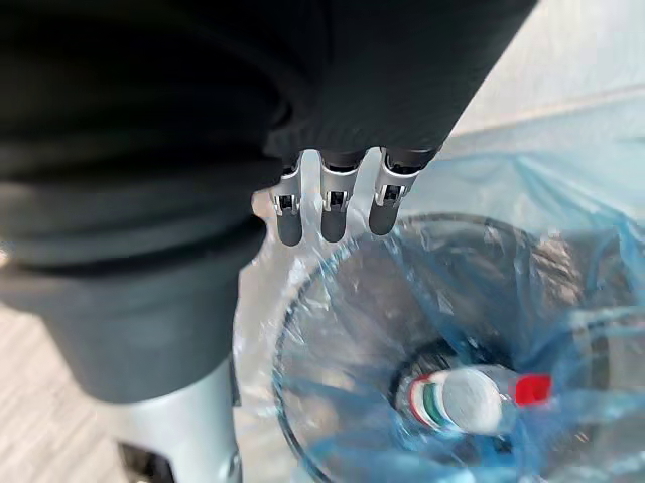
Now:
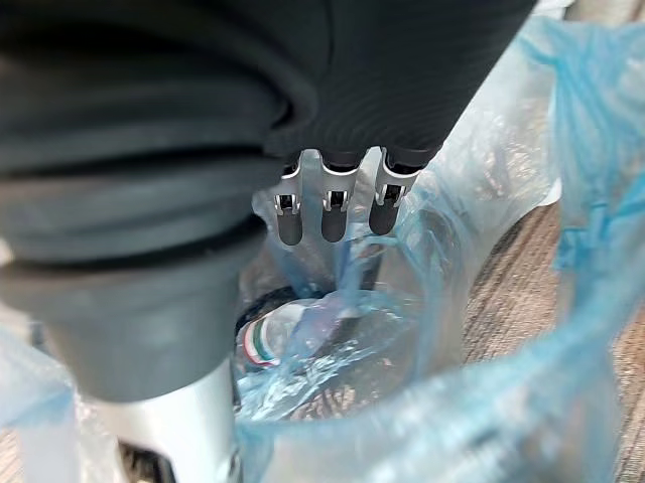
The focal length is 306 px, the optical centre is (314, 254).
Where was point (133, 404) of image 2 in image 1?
on the gripper
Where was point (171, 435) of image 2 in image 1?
on the gripper
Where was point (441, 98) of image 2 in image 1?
on the gripper
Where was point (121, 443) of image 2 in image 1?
on the gripper
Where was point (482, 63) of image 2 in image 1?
on the gripper
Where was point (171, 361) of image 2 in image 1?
on the gripper
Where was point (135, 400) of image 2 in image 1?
on the gripper
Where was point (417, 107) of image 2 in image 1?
on the gripper
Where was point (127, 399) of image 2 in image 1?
on the gripper
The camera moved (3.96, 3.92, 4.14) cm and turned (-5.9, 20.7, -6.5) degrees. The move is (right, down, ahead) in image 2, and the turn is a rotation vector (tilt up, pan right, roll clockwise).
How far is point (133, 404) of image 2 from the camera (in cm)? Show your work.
Match in image 1: it moves with the camera, so can't triangulate
Depth ≈ 6.5 cm
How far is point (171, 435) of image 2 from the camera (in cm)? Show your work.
Match in image 1: it moves with the camera, so can't triangulate
Depth ≈ 6.9 cm
